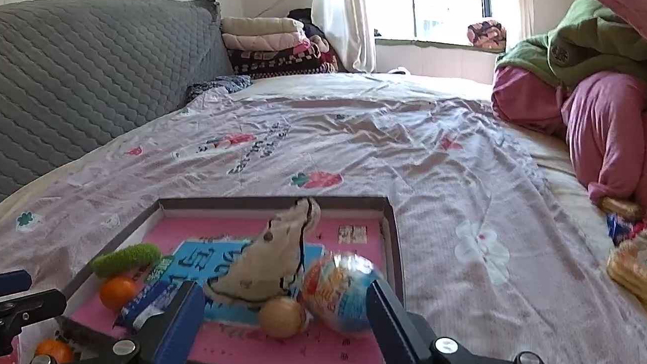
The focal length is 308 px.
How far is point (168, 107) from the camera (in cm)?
120.9
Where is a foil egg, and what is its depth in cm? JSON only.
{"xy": [340, 290], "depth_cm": 19.0}
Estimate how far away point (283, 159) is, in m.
0.540
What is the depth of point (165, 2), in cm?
125.1
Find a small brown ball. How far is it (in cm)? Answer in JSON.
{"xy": [282, 316], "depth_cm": 20.5}
